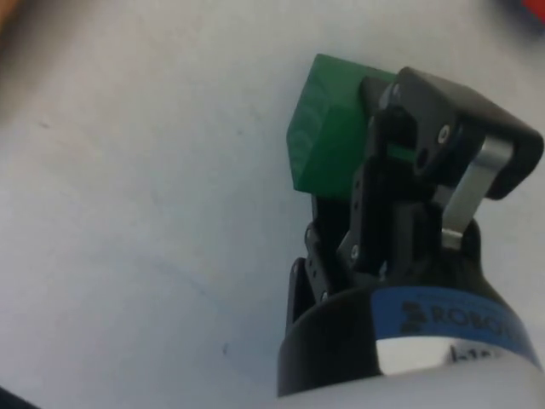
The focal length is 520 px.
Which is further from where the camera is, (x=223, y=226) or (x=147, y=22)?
(x=223, y=226)

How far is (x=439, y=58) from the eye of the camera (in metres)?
0.294

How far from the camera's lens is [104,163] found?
1.138ft

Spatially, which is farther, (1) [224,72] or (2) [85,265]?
(2) [85,265]

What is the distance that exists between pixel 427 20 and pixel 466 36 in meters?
0.024

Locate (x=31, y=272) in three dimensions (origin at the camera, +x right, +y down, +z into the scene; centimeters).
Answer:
(-19.3, 4.6, 41.5)

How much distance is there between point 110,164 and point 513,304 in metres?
0.326

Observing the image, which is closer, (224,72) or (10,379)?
(224,72)

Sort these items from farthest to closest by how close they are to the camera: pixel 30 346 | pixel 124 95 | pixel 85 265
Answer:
pixel 30 346
pixel 85 265
pixel 124 95

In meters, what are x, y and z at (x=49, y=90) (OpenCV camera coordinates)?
(-0.135, -0.074, 0.315)

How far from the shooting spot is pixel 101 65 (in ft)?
0.996

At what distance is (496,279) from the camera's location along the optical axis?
1.319 ft

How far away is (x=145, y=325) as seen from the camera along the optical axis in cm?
45.2

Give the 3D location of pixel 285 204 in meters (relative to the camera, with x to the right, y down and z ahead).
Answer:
(0.008, -0.007, 0.362)

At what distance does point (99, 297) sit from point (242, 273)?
124mm

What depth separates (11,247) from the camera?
399mm

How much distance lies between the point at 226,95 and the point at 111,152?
0.089m

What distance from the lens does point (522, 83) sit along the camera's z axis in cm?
30.1

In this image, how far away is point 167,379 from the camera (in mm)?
501

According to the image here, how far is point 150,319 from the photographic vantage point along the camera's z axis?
0.447m

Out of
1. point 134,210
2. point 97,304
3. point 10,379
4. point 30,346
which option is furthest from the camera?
point 10,379

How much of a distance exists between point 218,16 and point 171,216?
0.487ft

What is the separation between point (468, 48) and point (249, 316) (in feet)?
0.875
